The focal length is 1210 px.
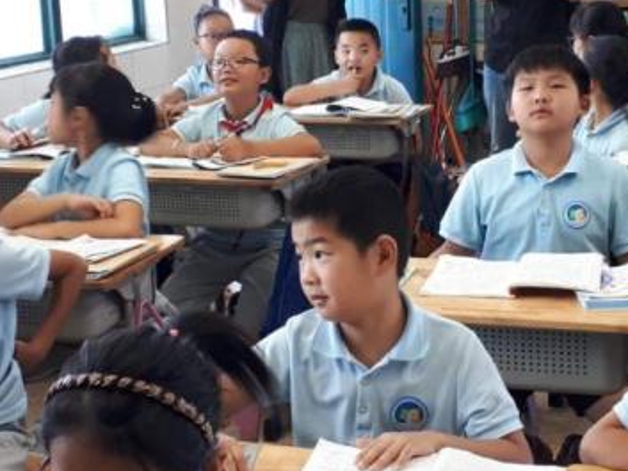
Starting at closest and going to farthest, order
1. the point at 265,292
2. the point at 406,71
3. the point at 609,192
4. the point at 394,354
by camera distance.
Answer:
the point at 394,354 < the point at 609,192 < the point at 265,292 < the point at 406,71

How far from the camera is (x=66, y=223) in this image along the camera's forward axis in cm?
303

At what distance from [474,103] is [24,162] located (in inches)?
144

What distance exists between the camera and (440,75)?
646 centimetres

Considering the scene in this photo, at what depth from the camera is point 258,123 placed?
398 centimetres

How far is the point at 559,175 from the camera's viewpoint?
284 centimetres

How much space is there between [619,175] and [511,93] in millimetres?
352

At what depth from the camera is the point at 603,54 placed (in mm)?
3655

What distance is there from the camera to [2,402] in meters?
2.44

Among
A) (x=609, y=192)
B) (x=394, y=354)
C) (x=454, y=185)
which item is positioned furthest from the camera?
(x=454, y=185)

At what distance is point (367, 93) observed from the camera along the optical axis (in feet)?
15.9

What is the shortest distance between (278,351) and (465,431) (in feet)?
1.07

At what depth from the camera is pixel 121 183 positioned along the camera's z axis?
10.3 ft

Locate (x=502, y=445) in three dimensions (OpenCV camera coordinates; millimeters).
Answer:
(282, 312, 1820)

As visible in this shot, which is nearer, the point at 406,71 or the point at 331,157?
the point at 331,157

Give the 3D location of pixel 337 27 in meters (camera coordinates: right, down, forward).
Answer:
(0.10, -0.92, 5.31)

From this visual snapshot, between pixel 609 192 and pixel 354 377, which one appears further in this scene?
pixel 609 192

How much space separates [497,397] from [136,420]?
851mm

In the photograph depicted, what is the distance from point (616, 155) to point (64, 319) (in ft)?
5.89

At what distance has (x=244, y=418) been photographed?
196 cm

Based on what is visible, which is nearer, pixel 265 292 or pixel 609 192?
pixel 609 192

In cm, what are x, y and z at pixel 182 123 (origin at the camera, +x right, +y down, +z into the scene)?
(-44, -38, 409)

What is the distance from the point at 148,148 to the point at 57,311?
1.46 meters
